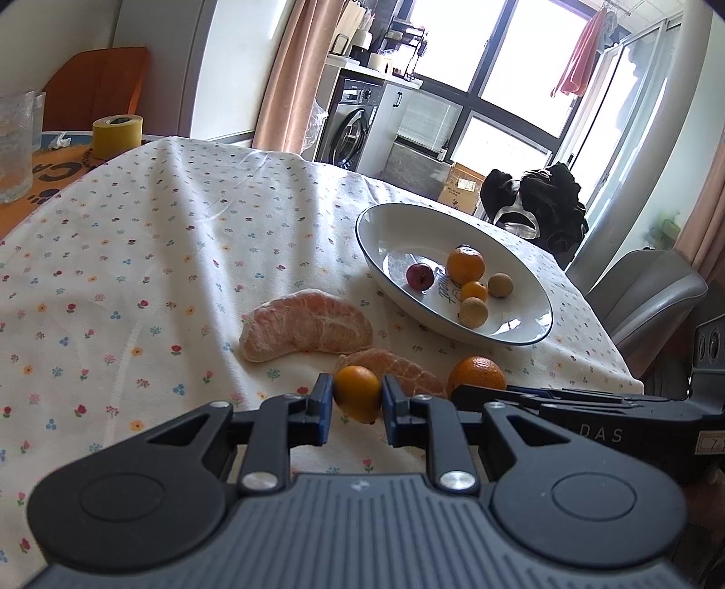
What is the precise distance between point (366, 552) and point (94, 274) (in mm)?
258

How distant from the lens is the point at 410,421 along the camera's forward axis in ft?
0.314

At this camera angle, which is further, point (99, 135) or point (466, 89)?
point (466, 89)

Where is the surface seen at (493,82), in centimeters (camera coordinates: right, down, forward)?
(108.6, -176.0, 212.5)

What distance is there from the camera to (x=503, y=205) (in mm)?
1151

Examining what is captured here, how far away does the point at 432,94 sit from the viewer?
239.2 centimetres

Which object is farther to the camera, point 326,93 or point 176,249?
point 326,93

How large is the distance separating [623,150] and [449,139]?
170.7 centimetres

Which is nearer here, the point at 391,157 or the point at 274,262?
the point at 274,262

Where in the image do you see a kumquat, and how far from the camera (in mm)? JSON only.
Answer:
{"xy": [357, 393], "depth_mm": 129}

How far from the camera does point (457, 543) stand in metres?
0.043

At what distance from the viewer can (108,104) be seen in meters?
0.653

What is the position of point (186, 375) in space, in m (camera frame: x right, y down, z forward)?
(-0.099, 0.043, 0.174)

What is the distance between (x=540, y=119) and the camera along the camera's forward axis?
6.961 feet

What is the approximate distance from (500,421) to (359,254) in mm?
258

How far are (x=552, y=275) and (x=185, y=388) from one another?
51.6 centimetres

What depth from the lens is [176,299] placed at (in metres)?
0.210

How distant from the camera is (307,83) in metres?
1.066
